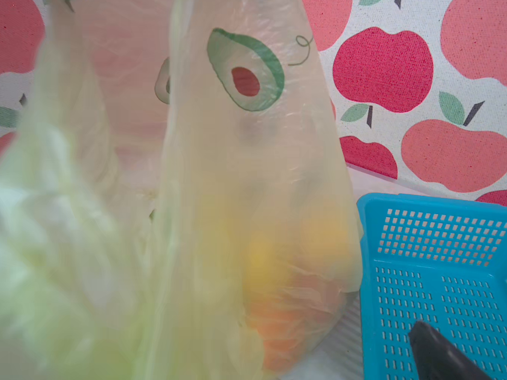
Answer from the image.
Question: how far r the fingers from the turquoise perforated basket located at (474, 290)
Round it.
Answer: around 40 centimetres

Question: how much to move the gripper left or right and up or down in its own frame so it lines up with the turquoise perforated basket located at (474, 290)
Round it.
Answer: 28 centimetres right, then 20 centimetres down

